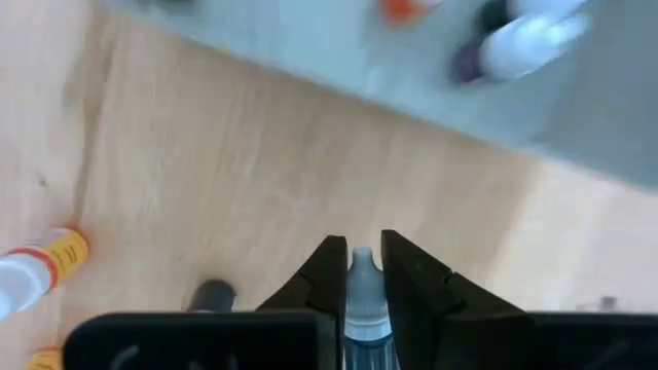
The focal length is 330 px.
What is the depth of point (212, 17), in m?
0.125
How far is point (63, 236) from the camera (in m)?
0.124
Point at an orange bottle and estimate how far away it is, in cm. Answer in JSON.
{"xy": [42, 264], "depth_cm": 10.9}
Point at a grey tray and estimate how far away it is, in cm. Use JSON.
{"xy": [576, 113], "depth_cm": 14.8}
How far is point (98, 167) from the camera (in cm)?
13.0
